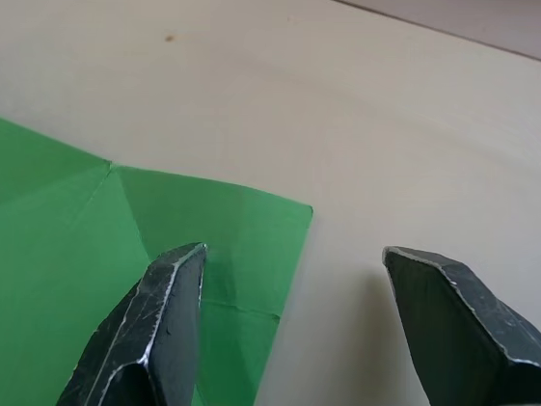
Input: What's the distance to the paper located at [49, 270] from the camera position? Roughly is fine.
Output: About 114 millimeters.
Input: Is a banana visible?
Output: No.
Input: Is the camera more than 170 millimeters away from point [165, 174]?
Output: No.
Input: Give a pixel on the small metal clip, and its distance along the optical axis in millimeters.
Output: I can't find the small metal clip in this picture.
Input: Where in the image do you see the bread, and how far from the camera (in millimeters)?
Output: I'd need a view that shows the bread, and this one doesn't.
